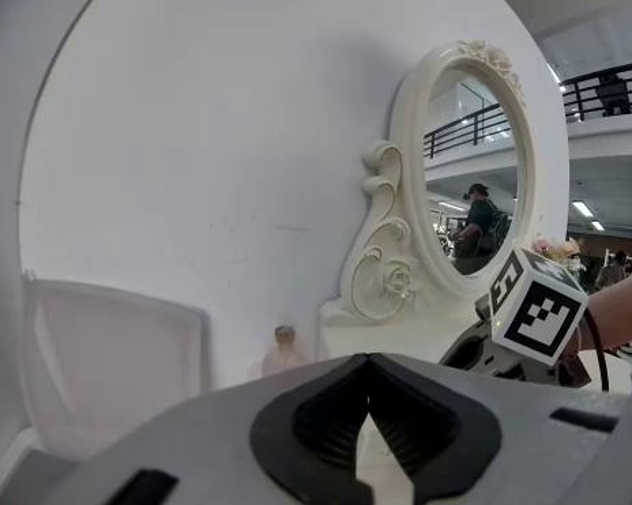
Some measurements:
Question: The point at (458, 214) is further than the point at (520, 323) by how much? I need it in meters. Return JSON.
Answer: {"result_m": 0.311}

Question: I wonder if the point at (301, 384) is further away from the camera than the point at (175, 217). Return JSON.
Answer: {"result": false}

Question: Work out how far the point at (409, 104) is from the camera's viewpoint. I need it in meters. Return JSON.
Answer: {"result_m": 0.301}

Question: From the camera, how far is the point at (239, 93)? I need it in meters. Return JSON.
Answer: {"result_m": 0.304}

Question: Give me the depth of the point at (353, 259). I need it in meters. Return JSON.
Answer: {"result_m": 0.345}

